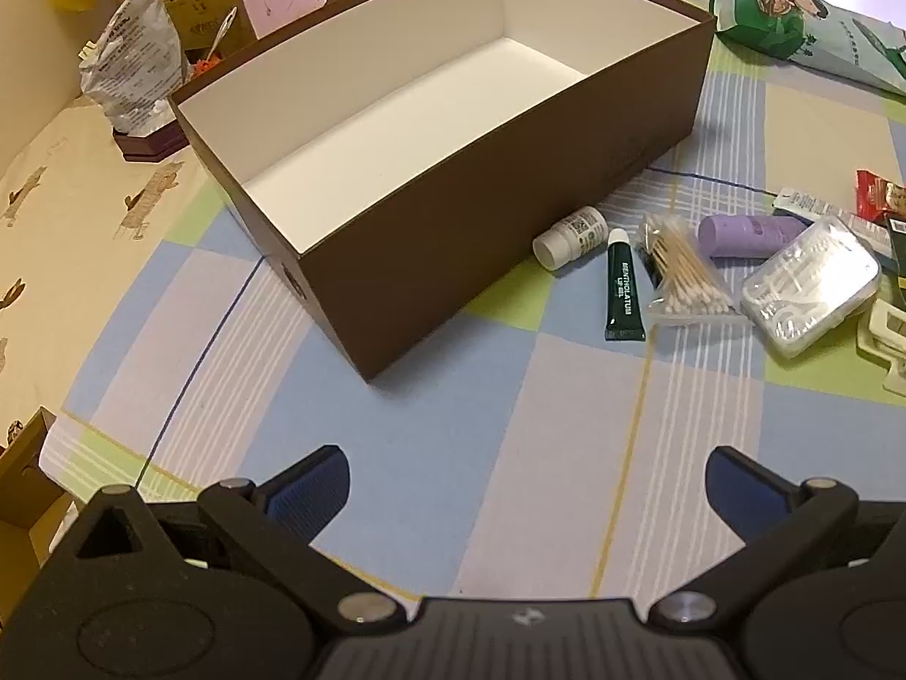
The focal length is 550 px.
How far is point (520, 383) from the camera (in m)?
0.323
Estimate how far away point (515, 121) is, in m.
0.272
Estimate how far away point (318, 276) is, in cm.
24.0
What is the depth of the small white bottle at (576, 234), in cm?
37.4
